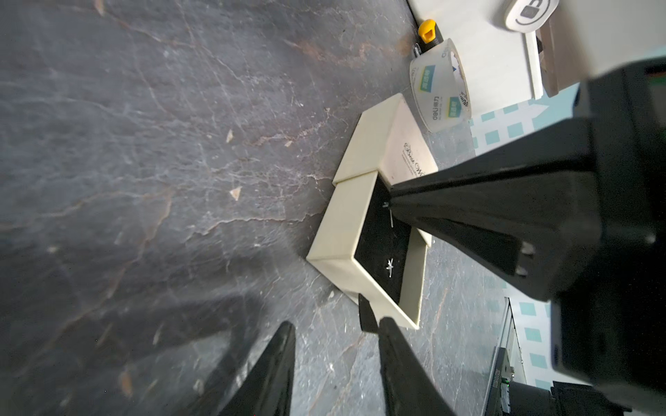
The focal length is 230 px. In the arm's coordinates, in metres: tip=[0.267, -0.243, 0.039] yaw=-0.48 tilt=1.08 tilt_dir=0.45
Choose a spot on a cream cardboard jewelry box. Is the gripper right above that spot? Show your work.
Cream cardboard jewelry box: pixel (387, 152)
Spot straight below the gripper: (292, 325)
Gap right in the image ≈ 0.035 m
Gap up in the image ≈ 0.088 m
Image right, in the arm's axes = (cos(yaw), sin(yaw)) = (cos(-0.48), sin(-0.48)) = (0.887, -0.462)
Image up, in the arm's axes = (-sin(yaw), cos(yaw)) = (0.462, 0.887)
Move = gap right × image right + gap up × image up = 0.035 × (0.887, -0.462) + 0.088 × (0.462, 0.887) = (0.072, 0.062) m
New position = tip + move = (0.267, -0.243) + (0.072, 0.062) = (0.339, -0.181) m
Length of the move = √(0.072² + 0.062²) = 0.095 m
Lined up (within 0.02 m)? 0.095 ≥ 0.02, so no
